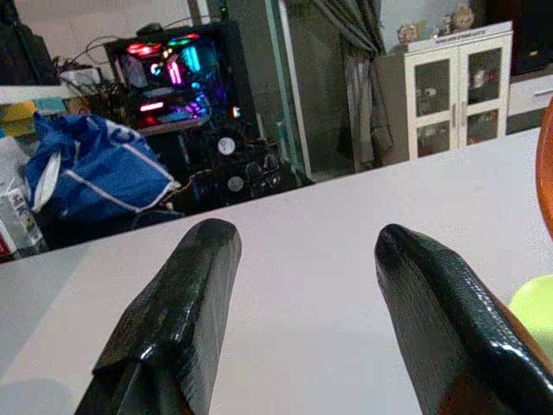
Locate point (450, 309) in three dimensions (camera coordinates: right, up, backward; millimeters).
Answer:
(32, -19, -64)

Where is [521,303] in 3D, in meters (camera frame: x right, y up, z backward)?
(0.195, -0.078, -0.279)

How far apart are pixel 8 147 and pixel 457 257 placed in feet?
2.995

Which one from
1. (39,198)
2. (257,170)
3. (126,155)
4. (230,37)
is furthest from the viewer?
(230,37)

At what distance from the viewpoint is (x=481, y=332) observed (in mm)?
59

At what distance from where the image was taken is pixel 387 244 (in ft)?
0.314

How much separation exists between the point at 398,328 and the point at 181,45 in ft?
4.030

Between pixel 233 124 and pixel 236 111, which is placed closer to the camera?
pixel 233 124

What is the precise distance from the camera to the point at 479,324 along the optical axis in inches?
2.37

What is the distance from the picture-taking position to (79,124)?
72.6cm

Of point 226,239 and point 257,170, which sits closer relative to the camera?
point 226,239

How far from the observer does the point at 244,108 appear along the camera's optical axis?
1.174 meters

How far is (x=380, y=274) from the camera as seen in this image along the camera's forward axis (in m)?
0.105

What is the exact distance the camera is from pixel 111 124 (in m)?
0.800

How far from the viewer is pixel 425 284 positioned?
2.82 inches

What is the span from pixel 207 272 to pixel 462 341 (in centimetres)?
4.9

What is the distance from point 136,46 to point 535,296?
1.152 meters

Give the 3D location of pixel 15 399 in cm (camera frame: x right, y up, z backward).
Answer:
(-23.8, -17.3, -31.4)

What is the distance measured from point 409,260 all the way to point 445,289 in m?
0.014

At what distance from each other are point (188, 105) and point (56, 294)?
85.1 cm

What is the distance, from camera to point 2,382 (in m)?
0.337

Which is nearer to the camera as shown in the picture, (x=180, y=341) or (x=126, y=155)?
(x=180, y=341)

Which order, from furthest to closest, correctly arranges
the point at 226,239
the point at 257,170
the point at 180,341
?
the point at 257,170 > the point at 226,239 > the point at 180,341
